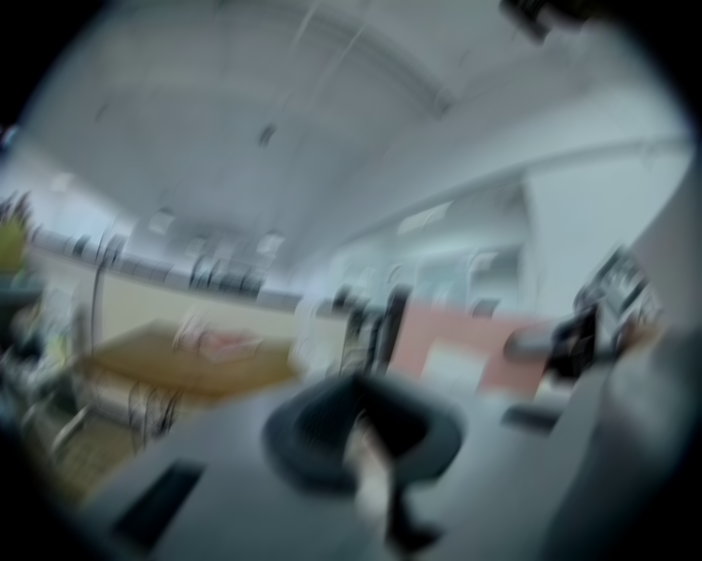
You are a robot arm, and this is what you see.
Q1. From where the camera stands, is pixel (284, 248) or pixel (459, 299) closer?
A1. pixel (459, 299)

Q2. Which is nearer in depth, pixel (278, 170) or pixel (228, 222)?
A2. pixel (278, 170)

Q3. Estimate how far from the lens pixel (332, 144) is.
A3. 7.5 feet

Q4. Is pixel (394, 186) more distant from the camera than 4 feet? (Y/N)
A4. Y

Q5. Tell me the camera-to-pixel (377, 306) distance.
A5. 15.5 feet

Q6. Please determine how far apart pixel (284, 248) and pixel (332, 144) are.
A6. 16.3 feet

